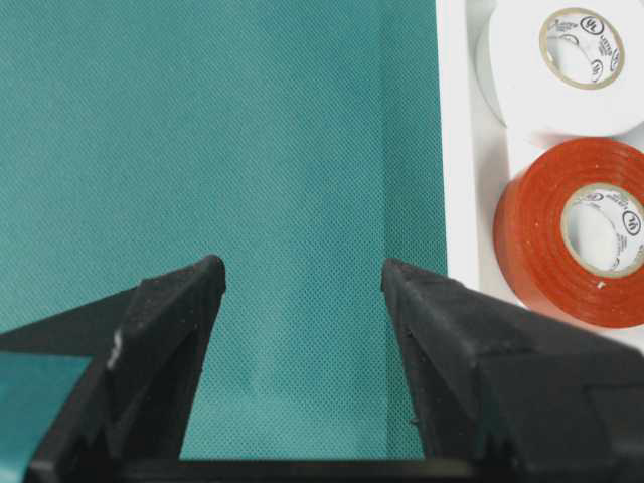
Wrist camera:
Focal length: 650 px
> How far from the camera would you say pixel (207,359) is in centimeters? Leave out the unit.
23.5
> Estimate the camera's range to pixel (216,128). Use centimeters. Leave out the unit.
25.4
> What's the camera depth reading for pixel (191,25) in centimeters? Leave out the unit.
26.1
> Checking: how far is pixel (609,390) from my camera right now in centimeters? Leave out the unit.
8.0
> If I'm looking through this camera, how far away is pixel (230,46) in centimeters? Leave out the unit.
26.2
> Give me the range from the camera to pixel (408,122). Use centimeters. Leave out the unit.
26.5
